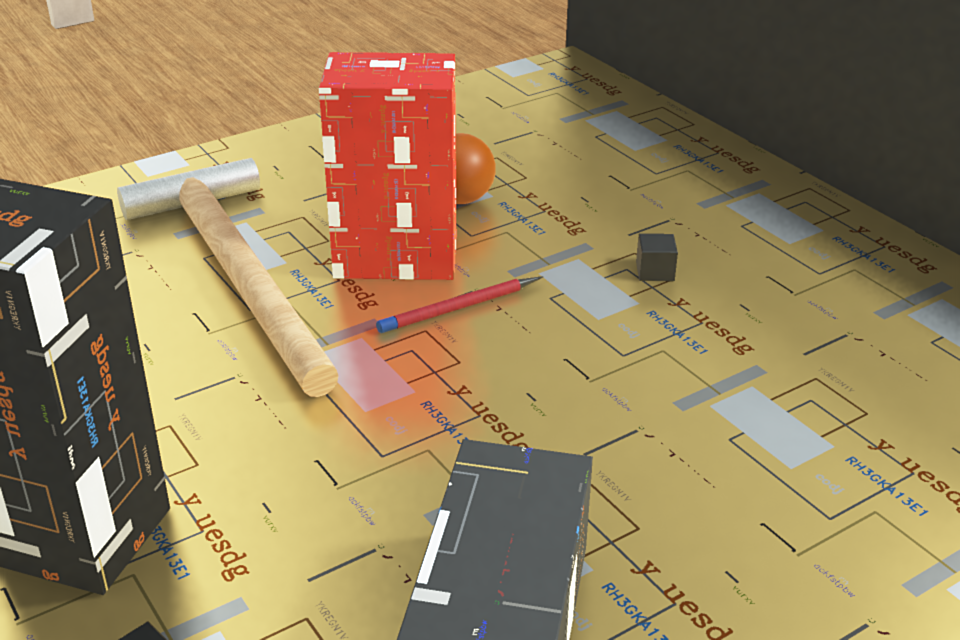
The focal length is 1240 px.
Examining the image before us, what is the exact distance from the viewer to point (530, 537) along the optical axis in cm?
59.9

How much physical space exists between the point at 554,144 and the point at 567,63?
18.1cm

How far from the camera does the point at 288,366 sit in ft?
2.652

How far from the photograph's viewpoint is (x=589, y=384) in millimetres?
812

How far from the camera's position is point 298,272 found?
922 millimetres

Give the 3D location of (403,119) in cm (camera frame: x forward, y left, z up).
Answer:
(84.0, 5.2, 13.6)

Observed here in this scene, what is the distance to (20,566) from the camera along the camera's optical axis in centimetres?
66.8

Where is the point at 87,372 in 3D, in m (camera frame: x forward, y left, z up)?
(0.604, 0.192, -0.026)

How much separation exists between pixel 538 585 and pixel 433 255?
1.229ft

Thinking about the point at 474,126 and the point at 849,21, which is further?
the point at 474,126

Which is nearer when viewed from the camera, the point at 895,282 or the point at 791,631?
the point at 791,631

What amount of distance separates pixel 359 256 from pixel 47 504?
1.098 ft

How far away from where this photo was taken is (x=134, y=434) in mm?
658

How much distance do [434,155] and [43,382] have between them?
0.356 m

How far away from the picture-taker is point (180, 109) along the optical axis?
3.174m

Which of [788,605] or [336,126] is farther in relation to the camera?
[336,126]

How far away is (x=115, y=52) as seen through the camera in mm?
3476

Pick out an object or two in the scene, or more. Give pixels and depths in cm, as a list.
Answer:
- pen [453,304]: 87.5 cm
- box [390,164]: 86.0 cm
